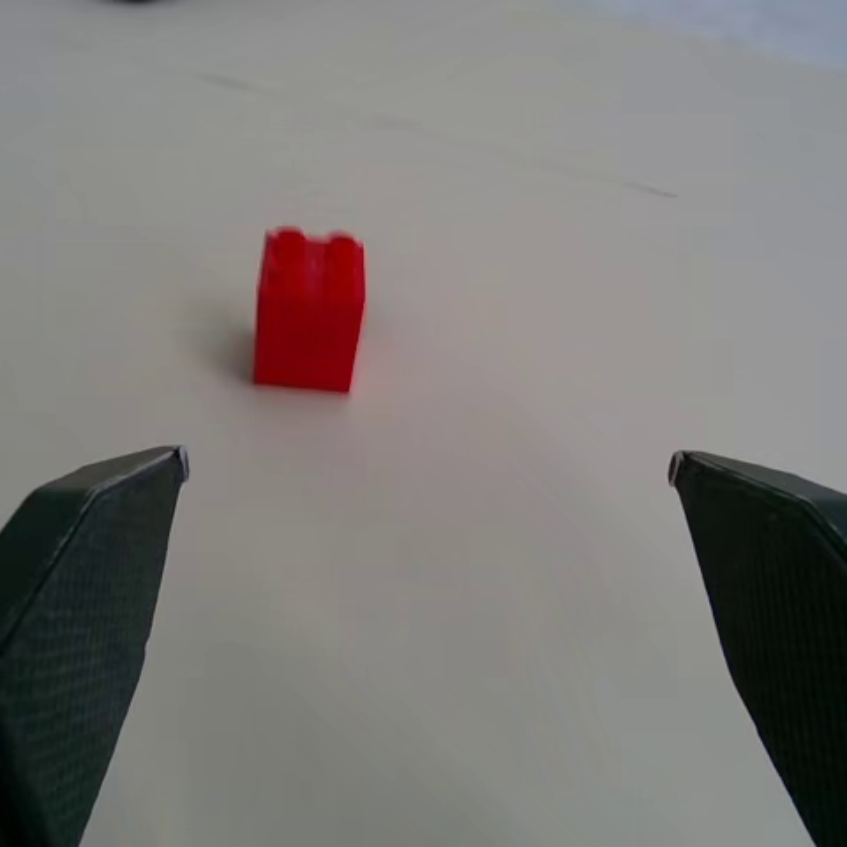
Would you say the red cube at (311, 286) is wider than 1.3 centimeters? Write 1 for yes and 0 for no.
1
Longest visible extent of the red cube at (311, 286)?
approximately 4.6 centimeters
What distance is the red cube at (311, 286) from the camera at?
approximately 20.2 centimeters
